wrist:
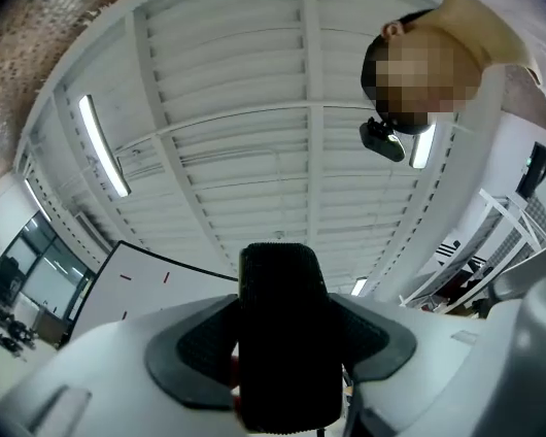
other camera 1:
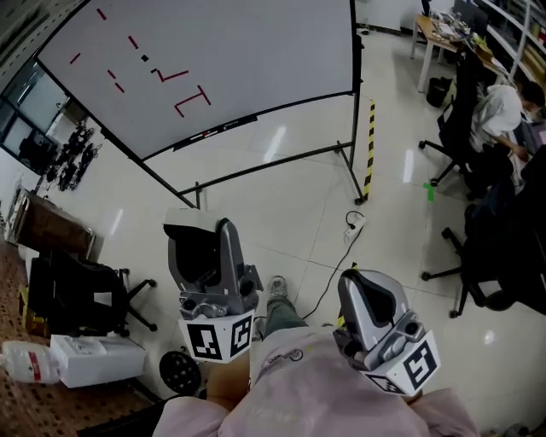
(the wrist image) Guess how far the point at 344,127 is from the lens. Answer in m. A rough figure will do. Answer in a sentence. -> I'd estimate 1.4 meters.
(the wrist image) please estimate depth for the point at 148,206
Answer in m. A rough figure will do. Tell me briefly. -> About 2.1 meters from the camera.
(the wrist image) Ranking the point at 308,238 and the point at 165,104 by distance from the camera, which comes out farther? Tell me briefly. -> Looks like the point at 308,238.
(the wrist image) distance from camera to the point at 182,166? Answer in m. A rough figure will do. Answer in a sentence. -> It's 1.6 meters away.
